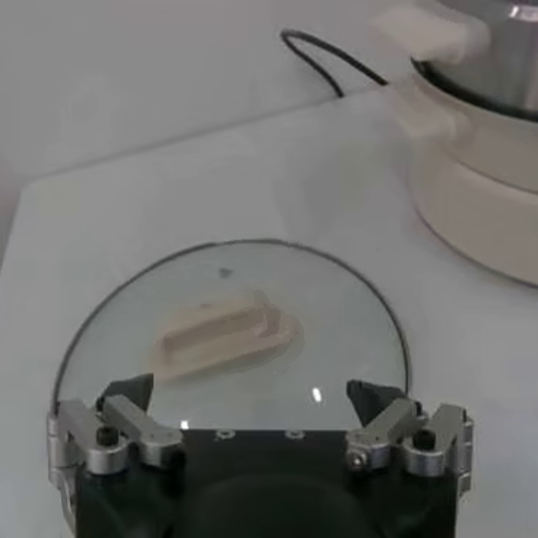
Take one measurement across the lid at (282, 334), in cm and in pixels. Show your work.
Physical span ≈ 26.9 cm
Opposite edges: (81, 334), (399, 334)
Apparent span = 399 - 81 = 318 px
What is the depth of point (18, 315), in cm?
46.9
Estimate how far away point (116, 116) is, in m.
0.619
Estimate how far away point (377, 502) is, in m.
0.134
